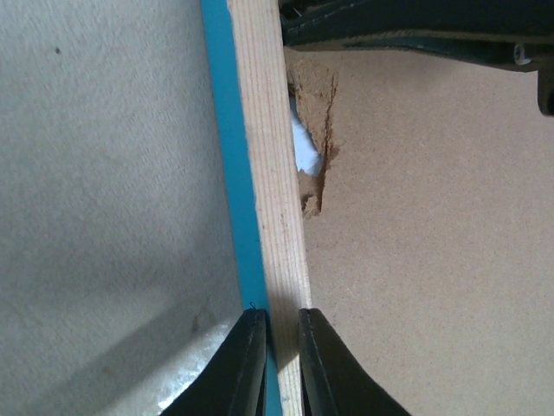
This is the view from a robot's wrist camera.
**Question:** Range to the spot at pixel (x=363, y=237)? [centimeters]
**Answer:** 13.2

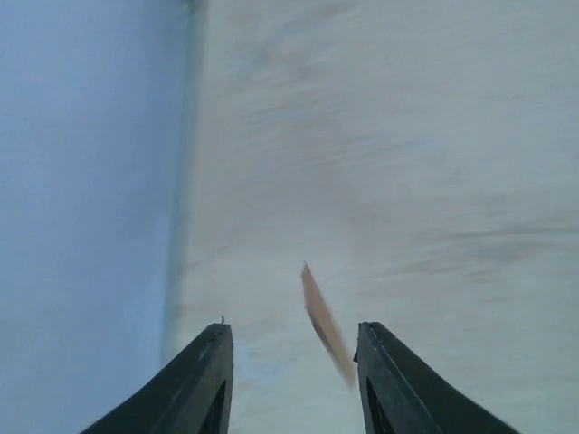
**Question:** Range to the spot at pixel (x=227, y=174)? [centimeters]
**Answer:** 24.6

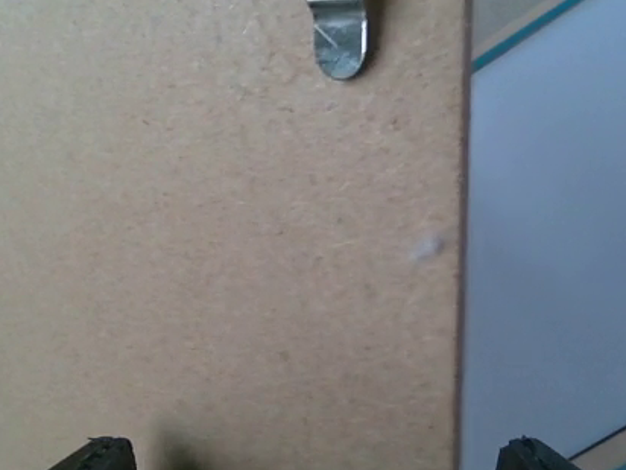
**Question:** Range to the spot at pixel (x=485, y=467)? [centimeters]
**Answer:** 36.0

